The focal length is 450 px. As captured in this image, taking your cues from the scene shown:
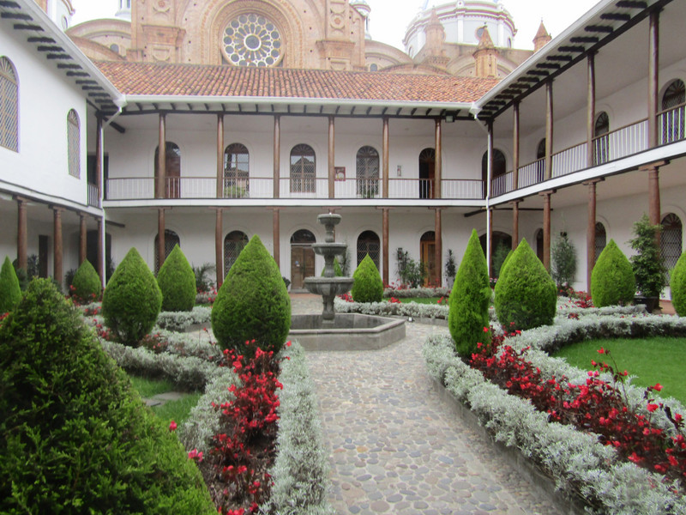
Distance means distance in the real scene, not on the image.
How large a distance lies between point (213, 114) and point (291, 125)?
123 inches

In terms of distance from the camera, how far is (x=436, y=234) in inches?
636

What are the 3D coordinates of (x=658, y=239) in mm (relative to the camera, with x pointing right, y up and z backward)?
(6875, 402, -9828)

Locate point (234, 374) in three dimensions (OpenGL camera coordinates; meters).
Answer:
(-1.16, -1.25, -4.82)

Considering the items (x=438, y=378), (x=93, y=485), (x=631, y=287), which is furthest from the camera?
(x=631, y=287)

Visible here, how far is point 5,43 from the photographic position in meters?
9.86

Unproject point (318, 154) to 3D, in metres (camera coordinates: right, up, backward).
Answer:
(-1.01, 4.25, -18.53)

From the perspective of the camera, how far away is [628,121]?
1334 centimetres

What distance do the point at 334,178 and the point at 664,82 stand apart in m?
10.1

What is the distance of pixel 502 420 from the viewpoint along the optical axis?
367cm

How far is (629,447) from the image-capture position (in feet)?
9.50

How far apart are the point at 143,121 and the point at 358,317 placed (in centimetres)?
1221

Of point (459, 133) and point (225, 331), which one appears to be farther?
point (459, 133)

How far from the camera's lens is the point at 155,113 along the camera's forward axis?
15.7m

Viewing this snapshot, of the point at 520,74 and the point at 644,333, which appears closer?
the point at 644,333

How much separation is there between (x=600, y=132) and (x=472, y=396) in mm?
13837

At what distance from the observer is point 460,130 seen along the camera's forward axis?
18375 millimetres

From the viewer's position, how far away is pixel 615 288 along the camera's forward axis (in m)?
9.65

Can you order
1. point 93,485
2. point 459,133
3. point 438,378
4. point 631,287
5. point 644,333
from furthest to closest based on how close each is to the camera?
point 459,133, point 631,287, point 644,333, point 438,378, point 93,485

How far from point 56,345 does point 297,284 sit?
17108 millimetres

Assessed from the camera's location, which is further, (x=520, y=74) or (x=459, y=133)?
(x=459, y=133)

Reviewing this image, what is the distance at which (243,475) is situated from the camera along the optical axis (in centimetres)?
282

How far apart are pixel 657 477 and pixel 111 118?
16988 mm
